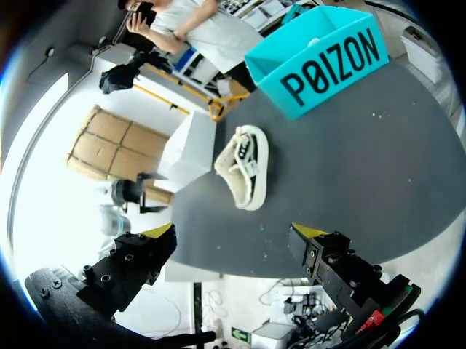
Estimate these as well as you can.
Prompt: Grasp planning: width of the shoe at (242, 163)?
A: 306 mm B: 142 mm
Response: B

